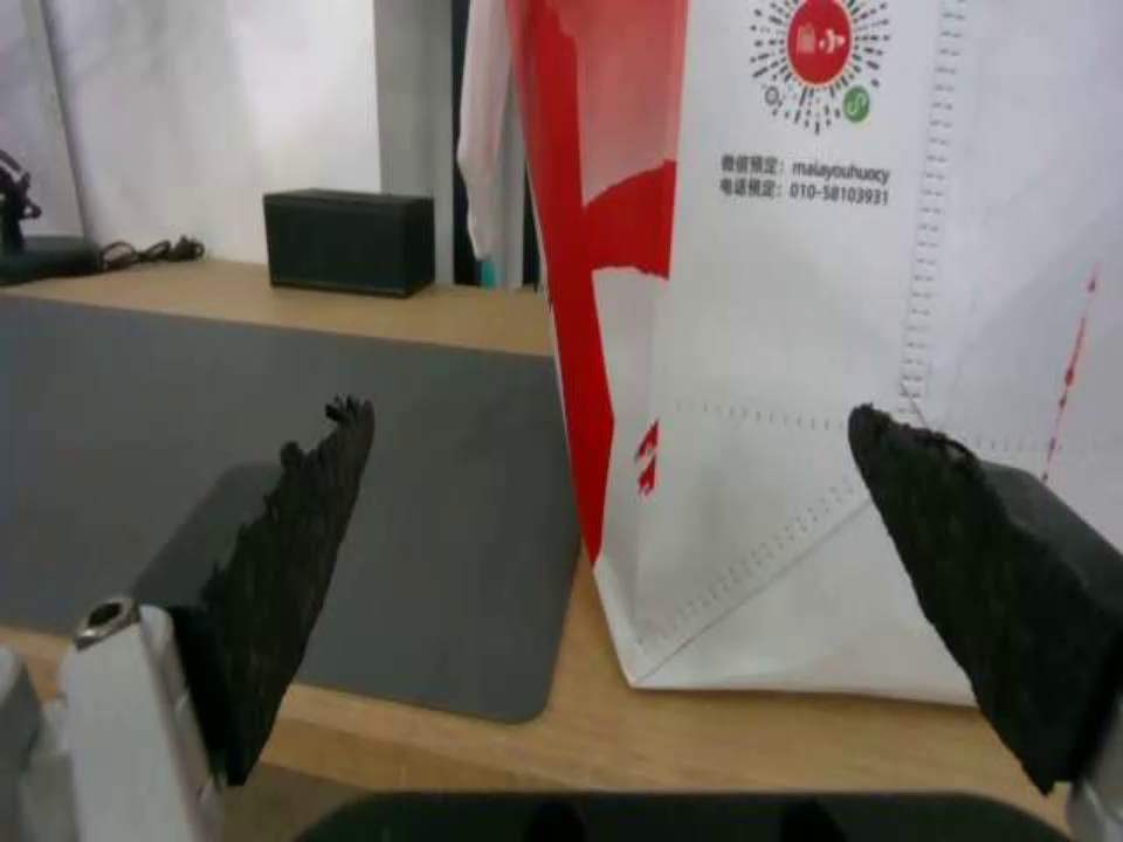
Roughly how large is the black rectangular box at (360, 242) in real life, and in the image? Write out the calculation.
Physical size ~ 22.5 cm
Endpoints: (266, 235), (433, 249)
Apparent size = sqrt((433 - 266)**2 + (249 - 235)**2) = 168 px
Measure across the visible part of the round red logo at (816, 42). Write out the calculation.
Physical size ~ 2.1 cm
Endpoints: (787, 42), (852, 42)
Apparent size = 852 - 787 = 65 px
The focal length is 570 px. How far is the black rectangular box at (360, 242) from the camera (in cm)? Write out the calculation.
Depth = focal length * physical size / apparent size = 570 * 22.5 / 168 = 76.3 cm
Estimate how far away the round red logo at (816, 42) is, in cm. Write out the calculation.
Depth = focal length * physical size / apparent size = 570 * 2.1 / 65 = 18.4 cm
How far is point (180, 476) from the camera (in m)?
0.38
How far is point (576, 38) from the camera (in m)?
0.23
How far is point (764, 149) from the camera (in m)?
0.20
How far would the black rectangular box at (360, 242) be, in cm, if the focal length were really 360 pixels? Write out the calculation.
Depth = focal length * physical size / apparent size = 360 * 22.5 / 168 = 48.2 cm
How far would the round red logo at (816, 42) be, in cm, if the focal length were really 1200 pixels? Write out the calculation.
Depth = focal length * physical size / apparent size = 1200 * 2.1 / 65 = 38.8 cm
